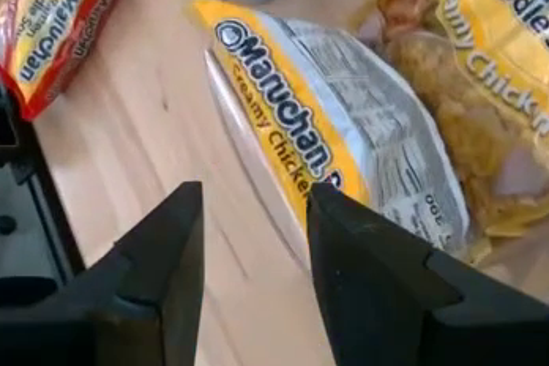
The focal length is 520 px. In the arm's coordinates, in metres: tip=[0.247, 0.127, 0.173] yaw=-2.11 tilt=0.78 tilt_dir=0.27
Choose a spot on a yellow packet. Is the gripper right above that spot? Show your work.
Yellow packet: at (327, 141)
Going straight down, the gripper lands at: (395, 207)
Offset right in the image ≈ -0.016 m
Offset up in the image ≈ 0.023 m
Image right, in the arm's axes = (cos(yaw), sin(yaw)) = (cos(-2.11), sin(-2.11)) = (-0.513, -0.858)
Image up, in the arm's axes = (-sin(yaw), cos(yaw)) = (0.858, -0.513)
Move = offset right × image right + offset up × image up = -0.016 × (-0.513, -0.858) + 0.023 × (0.858, -0.513) = (0.028, 0.002) m
Target = tip + move = (0.247, 0.127) + (0.028, 0.002) = (0.275, 0.129) m
Length of the move = √(0.028² + 0.002²) = 0.028 m
Lined up (within 0.02 m)? 0.028 ≥ 0.02, so no
